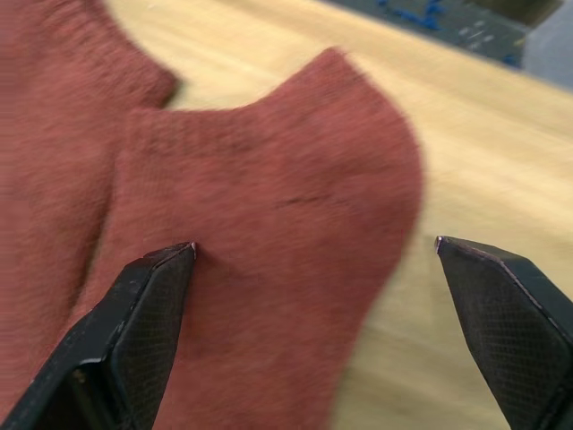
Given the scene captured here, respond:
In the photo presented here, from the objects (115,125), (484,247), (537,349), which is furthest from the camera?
(115,125)

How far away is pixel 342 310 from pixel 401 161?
5.0cm

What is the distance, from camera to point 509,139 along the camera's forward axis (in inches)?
4.63

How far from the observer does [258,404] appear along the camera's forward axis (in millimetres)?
93

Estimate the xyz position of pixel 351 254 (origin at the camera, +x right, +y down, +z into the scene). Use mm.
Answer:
(19, 12, 103)

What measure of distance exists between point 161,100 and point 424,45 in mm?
93

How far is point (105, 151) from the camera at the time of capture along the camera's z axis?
0.108m

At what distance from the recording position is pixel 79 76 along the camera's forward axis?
0.366 ft

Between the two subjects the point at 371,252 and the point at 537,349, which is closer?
the point at 537,349

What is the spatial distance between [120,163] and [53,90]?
3.3cm

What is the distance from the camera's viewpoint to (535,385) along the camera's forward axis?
64 millimetres

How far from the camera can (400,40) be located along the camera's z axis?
0.121 metres

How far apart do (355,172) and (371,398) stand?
6.5cm

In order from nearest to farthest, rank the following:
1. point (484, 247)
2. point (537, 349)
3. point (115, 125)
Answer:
point (537, 349)
point (484, 247)
point (115, 125)

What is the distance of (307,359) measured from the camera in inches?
3.77

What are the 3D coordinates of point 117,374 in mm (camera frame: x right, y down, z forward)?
(-28, 27, 58)

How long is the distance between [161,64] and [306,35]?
0.167ft

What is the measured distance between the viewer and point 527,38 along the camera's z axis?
3.057 feet

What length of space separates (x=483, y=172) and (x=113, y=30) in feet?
0.434

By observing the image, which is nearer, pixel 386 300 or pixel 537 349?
pixel 537 349

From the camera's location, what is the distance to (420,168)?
0.111m

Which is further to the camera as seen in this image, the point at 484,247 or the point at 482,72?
the point at 482,72

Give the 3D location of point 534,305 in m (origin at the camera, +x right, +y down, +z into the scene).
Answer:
(0.046, 0.017, 0.063)
